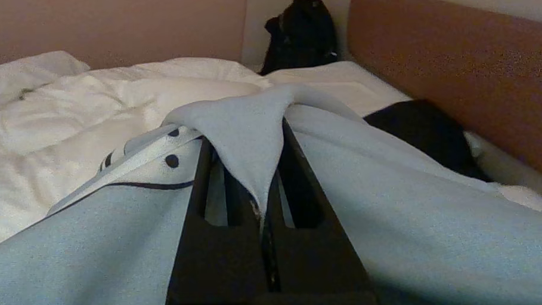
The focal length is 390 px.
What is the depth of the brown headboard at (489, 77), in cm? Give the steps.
Actual size ≈ 30.0 cm
Edge pixels: (462, 123), (524, 19)
Apparent size = sqrt((524 - 462)^2 + (123 - 19)^2) = 121 px
Depth = focal length * actual size / apparent size = 390 * 30.0 / 121 = 96.7 cm
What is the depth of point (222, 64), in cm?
162.6
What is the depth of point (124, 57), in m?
2.164
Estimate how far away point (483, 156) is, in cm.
104.3
